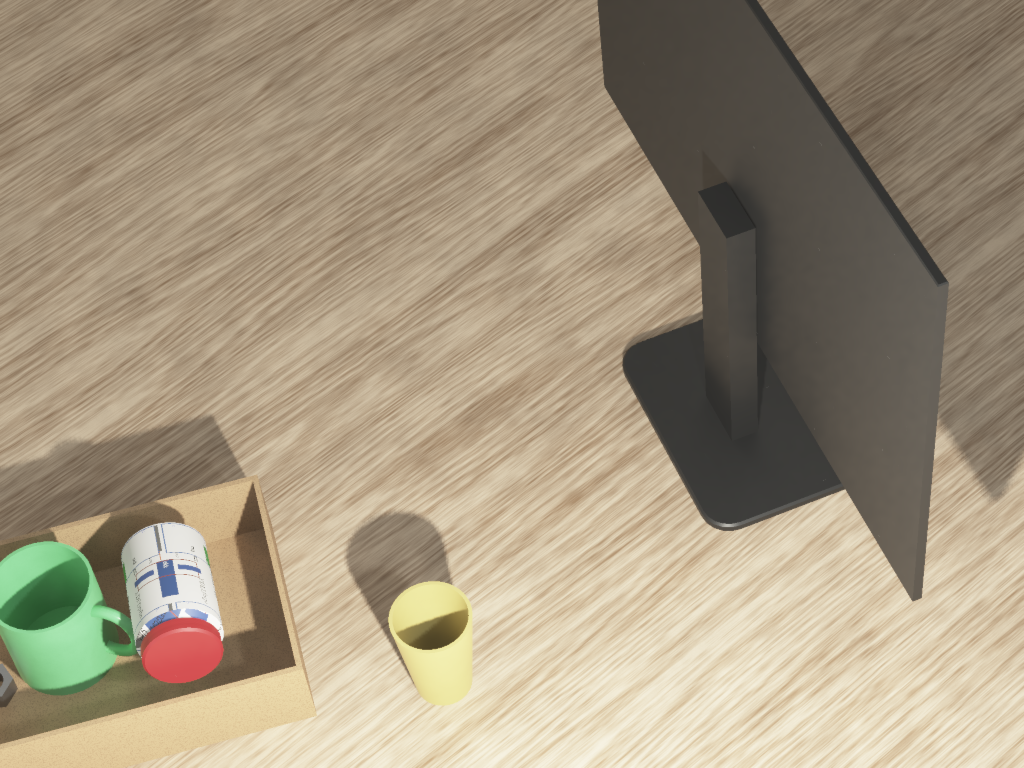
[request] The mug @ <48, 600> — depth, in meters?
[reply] That's 2.06 m.
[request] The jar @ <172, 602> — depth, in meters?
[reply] That's 1.93 m.
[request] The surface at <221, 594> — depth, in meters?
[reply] That's 2.07 m.
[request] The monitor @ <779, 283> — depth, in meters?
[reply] That's 1.90 m.
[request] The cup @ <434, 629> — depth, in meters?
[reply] That's 1.98 m.
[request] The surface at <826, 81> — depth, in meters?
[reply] That's 2.38 m.
